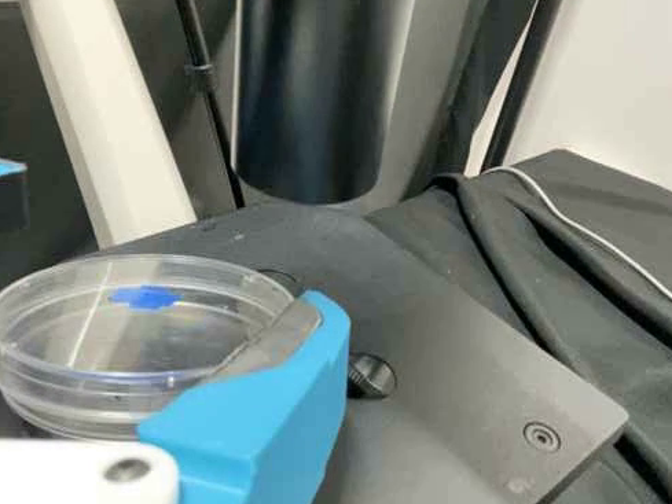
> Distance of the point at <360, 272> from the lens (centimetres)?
26.8 centimetres.
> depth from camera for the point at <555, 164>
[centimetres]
82.1 centimetres.
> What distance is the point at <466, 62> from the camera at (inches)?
37.0 inches.
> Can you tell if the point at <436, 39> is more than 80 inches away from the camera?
No.
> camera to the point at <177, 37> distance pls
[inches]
31.4 inches.
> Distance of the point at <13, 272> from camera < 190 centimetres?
Yes.
